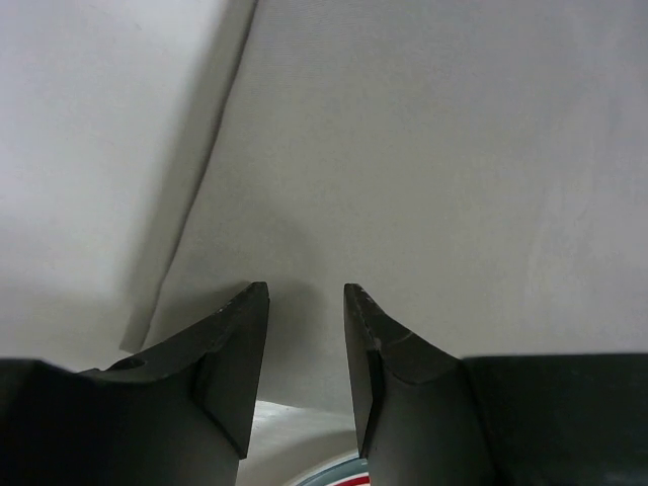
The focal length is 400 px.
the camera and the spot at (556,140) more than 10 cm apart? Yes.
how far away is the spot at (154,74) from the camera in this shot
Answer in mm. Around 154 mm.
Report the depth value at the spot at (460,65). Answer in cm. Around 21.5 cm.
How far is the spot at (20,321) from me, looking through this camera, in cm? Around 13.8 cm.
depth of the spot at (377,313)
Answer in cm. Around 11.1 cm.
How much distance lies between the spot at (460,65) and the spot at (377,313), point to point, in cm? Around 16.9 cm.
